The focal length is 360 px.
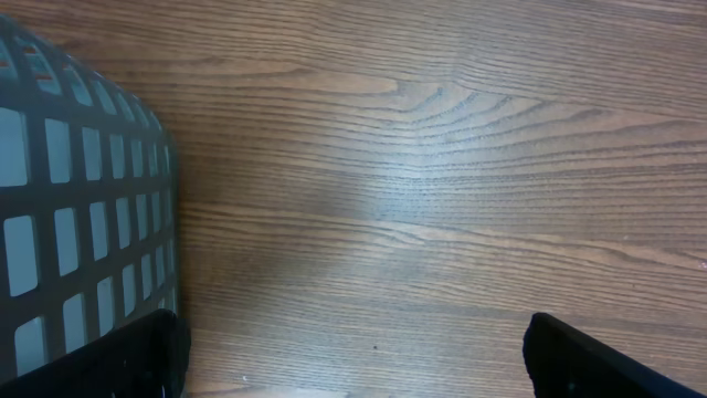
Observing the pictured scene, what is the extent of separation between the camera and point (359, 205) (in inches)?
12.40

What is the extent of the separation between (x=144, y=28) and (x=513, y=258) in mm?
374

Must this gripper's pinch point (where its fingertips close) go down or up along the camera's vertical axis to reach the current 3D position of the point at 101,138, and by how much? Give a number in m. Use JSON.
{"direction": "up", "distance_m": 0.063}

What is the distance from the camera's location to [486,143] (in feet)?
1.039

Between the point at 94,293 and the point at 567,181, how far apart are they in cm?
35.7

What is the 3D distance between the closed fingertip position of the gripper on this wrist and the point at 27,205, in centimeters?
12.0

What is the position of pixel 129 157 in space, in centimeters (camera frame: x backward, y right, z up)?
(-20.0, -12.6, 2.4)

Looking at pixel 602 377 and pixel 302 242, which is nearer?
pixel 602 377

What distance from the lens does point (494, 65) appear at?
311 mm

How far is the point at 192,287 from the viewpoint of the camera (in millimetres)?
314

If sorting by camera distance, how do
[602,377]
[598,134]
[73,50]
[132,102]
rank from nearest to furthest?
1. [602,377]
2. [132,102]
3. [73,50]
4. [598,134]

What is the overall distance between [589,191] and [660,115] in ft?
0.309

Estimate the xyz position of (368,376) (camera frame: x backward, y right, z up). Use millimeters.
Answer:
(-331, 12, -163)

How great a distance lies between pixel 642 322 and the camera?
0.342 meters

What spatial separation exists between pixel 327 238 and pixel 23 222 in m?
0.216

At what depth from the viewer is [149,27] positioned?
291 millimetres

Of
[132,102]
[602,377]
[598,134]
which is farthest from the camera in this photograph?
[598,134]

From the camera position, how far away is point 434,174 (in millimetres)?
316

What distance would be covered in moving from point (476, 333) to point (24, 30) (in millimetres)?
367

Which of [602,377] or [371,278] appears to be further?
[371,278]

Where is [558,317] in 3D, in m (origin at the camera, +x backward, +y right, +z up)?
(-0.337, 0.192, -0.111)

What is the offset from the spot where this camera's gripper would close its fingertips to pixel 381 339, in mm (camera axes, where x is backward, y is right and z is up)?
(-233, 25, -94)

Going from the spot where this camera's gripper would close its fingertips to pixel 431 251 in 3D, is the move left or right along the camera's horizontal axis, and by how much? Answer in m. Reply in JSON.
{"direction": "right", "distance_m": 0.070}

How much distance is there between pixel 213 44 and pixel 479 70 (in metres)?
0.227

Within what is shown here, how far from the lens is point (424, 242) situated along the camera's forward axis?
1.055 feet

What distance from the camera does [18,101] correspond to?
12.1cm

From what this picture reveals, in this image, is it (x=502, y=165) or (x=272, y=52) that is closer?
(x=272, y=52)
